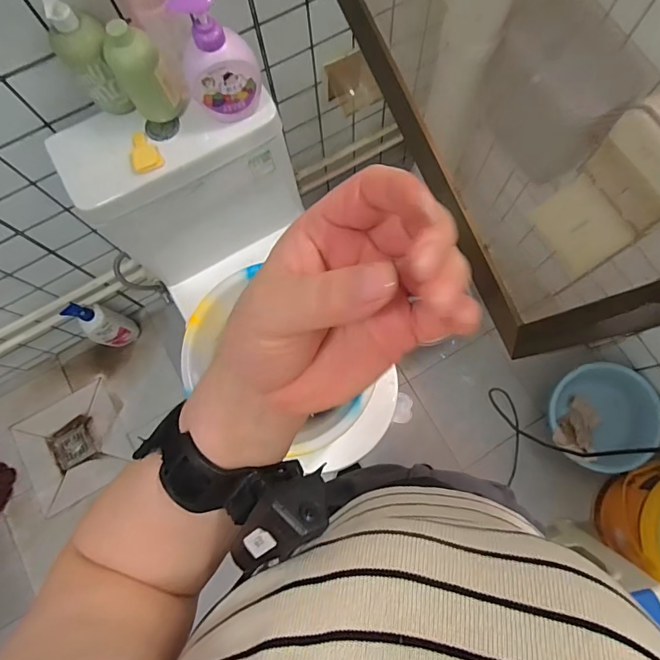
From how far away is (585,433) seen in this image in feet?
3.972

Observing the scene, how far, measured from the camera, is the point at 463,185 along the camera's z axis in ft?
4.365

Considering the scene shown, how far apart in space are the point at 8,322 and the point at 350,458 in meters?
0.902

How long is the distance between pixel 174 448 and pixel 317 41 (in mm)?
898

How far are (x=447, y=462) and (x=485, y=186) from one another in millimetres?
819

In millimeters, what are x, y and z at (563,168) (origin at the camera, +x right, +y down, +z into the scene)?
(510, -352, 924)

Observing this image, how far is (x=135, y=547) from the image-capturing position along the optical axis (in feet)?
0.840

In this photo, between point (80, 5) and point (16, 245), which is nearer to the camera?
point (80, 5)

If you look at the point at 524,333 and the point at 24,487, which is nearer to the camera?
the point at 524,333

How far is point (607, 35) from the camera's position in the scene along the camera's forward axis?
2.448ft

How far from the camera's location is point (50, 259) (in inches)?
41.19

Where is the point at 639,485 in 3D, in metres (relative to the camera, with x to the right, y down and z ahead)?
(0.766, 0.382, 1.053)

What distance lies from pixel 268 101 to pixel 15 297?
2.590ft

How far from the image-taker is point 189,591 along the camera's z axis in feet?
0.878

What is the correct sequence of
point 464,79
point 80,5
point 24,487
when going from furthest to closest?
point 24,487 > point 464,79 > point 80,5

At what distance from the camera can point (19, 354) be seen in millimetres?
1293

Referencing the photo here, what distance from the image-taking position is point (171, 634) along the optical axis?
25.5 centimetres

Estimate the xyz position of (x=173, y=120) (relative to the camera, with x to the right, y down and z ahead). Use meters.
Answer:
(-0.250, -0.339, 0.729)

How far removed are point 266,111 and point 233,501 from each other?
65.5 cm

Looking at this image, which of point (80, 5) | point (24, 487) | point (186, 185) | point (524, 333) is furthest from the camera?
point (24, 487)

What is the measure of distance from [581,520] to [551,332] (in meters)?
1.150

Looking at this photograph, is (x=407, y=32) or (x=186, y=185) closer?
(x=186, y=185)

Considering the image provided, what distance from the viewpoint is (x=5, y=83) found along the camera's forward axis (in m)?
0.676
